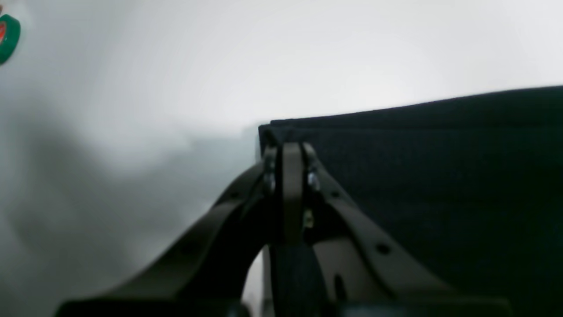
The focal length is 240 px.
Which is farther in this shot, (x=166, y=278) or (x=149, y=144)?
(x=149, y=144)

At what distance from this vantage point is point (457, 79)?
0.607 feet

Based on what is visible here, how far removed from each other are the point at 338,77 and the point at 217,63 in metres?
0.108

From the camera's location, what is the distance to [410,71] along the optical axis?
19.1 cm

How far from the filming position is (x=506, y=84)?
0.176 metres

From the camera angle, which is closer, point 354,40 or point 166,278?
point 166,278

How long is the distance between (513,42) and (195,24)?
0.848 feet

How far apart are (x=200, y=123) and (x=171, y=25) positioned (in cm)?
9.7

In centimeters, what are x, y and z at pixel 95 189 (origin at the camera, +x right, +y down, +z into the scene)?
(-18.0, 2.7, 22.3)

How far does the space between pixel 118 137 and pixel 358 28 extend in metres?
0.236

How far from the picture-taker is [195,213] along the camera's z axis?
0.208 metres

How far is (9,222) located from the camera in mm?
227

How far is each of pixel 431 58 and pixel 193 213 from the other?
23.5 centimetres

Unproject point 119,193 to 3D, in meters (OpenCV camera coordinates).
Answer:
(-0.154, 0.029, 0.219)

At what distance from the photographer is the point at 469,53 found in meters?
0.184

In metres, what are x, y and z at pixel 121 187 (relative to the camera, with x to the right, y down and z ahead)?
(-0.151, 0.025, 0.218)

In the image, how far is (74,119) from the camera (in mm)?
232

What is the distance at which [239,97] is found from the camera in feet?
0.690

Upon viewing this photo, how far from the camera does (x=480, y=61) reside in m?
0.182

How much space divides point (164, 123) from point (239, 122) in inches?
2.69

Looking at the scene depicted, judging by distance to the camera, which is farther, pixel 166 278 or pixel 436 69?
pixel 436 69
